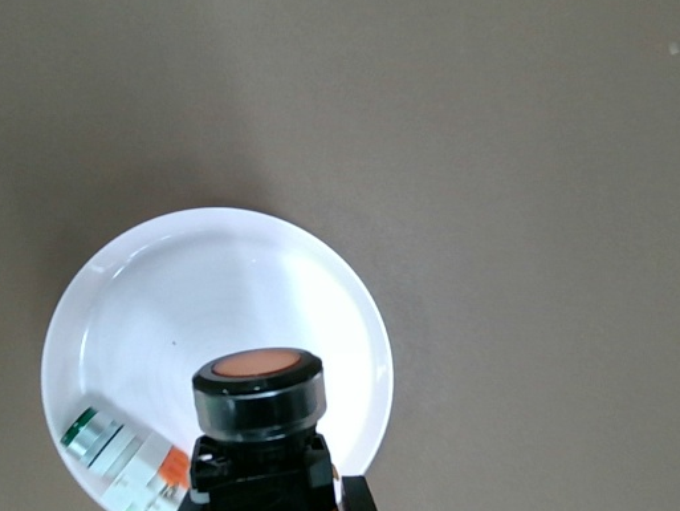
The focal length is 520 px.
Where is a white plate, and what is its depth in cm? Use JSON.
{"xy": [195, 286], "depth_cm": 27.8}
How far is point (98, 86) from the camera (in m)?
0.266
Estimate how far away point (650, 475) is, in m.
0.317
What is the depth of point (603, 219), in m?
0.294
